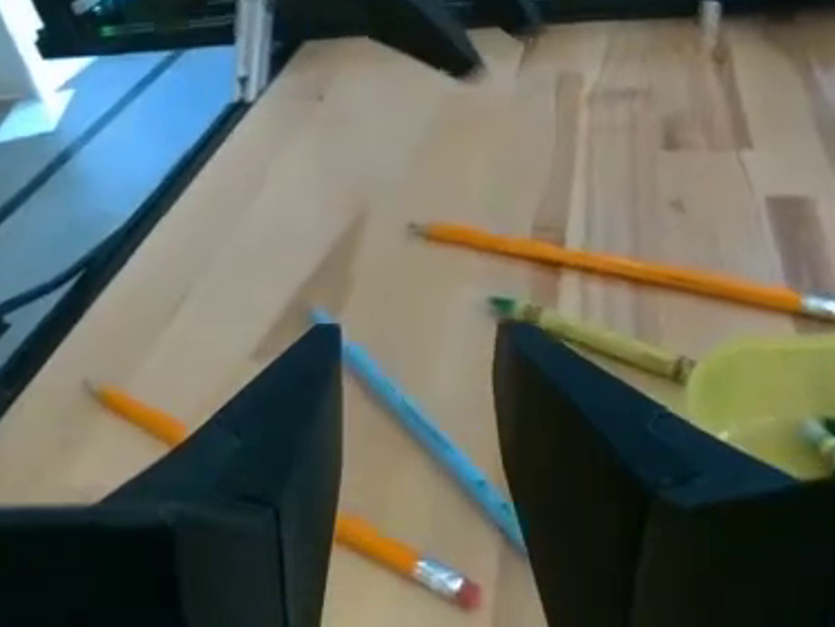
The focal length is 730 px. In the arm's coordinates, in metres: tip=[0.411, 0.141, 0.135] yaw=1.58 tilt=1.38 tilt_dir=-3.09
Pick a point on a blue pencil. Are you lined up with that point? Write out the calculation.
Blue pencil: pixel (400, 407)
Where the gripper would land, going straight down: below the image
Gap right in the image ≈ -0.016 m
Gap up in the image ≈ 0.116 m
Image right, in the arm's axes = (cos(yaw), sin(yaw)) = (cos(1.58), sin(1.58)) = (-0.009, 1.000)
Image up, in the arm's axes = (-sin(yaw), cos(yaw)) = (-1.000, -0.009)
Move = gap right * image right + gap up * image up = -0.016 * (-0.009, 1.000) + 0.116 * (-1.000, -0.009) = (-0.116, -0.017) m
New position = tip + move = (0.411, 0.141) + (-0.116, -0.017) = (0.295, 0.124) m
Distance to move = sqrt((-0.116)^2 + (-0.017)^2) = 0.117 m
Lined up (within 0.02 m)? 0.117 >= 0.02, so no
